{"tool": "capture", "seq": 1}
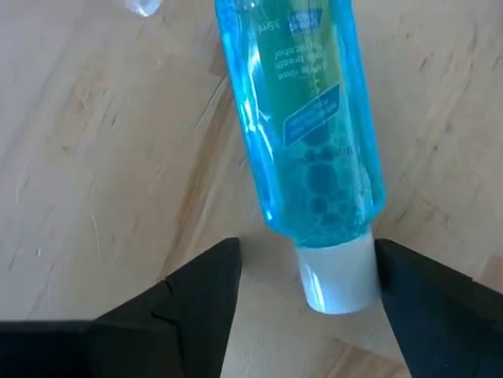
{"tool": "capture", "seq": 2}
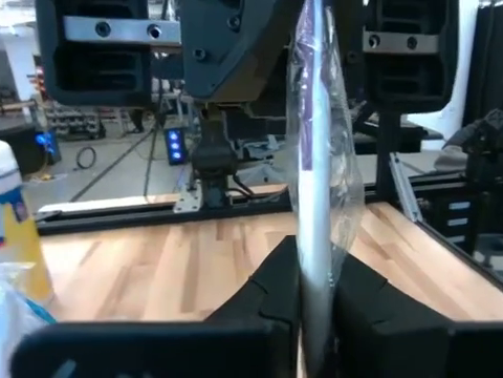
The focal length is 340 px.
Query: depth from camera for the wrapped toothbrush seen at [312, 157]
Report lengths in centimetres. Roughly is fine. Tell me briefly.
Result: 9 centimeters.
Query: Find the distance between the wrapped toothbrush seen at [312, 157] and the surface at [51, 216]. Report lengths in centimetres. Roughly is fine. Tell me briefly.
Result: Just about 75 centimeters.
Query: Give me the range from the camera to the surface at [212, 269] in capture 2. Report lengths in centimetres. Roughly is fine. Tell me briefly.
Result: About 52 centimeters.
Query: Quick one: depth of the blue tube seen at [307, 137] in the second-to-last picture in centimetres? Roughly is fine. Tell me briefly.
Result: Roughly 9 centimeters.
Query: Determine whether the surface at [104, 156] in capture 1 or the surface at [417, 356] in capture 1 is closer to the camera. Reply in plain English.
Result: The surface at [417, 356] in capture 1, by the look of it.
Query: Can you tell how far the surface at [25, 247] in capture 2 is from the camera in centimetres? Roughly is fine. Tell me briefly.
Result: Somewhere near 42 centimeters.
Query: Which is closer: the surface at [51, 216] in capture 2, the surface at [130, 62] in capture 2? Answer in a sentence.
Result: The surface at [130, 62] in capture 2 is closest.
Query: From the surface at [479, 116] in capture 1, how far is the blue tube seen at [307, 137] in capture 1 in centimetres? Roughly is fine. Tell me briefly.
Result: 8 centimeters
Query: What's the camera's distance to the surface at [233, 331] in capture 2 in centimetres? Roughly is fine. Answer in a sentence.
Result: That's 4 centimeters.
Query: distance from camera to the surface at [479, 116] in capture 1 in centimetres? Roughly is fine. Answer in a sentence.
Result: It's 12 centimeters away.
